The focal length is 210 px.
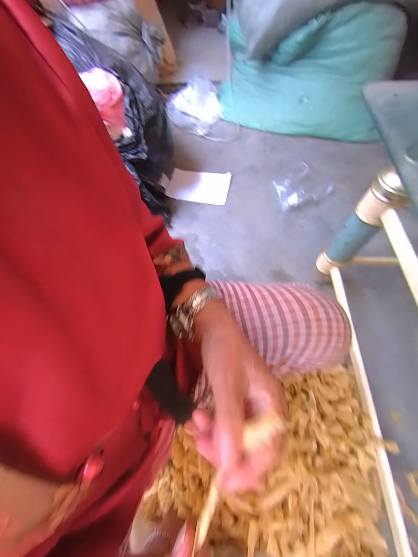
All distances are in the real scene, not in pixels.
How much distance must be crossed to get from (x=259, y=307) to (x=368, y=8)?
1357 millimetres

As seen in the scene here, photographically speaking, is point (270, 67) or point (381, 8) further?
point (270, 67)

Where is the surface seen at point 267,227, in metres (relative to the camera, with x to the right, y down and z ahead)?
(0.243, -0.211, 0.854)

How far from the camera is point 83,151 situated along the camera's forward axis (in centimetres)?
13.5

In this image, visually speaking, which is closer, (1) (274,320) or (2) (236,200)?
(1) (274,320)

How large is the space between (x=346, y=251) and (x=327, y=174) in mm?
612

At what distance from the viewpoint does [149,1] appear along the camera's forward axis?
1.108m

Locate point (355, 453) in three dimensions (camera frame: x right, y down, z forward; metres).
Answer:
(0.309, 0.369, 0.435)

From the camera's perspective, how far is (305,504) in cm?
39.9

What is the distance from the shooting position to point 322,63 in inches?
37.87

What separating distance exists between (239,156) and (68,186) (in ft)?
3.794

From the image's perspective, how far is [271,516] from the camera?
0.367 meters

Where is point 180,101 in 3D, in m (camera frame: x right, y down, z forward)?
(-0.171, -1.077, 1.251)

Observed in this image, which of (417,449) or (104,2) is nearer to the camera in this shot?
(417,449)

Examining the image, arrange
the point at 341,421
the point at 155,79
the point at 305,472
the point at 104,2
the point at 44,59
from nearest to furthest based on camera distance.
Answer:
1. the point at 44,59
2. the point at 305,472
3. the point at 341,421
4. the point at 104,2
5. the point at 155,79

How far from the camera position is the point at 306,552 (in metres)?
0.363

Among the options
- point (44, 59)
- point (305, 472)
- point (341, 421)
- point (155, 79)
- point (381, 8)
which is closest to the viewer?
point (44, 59)

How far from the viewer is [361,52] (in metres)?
0.954

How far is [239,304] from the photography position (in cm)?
27.3

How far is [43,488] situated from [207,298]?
0.575 ft

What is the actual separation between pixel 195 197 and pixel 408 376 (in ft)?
3.244

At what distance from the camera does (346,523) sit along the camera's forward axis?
37.8cm

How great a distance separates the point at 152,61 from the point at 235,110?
507 millimetres
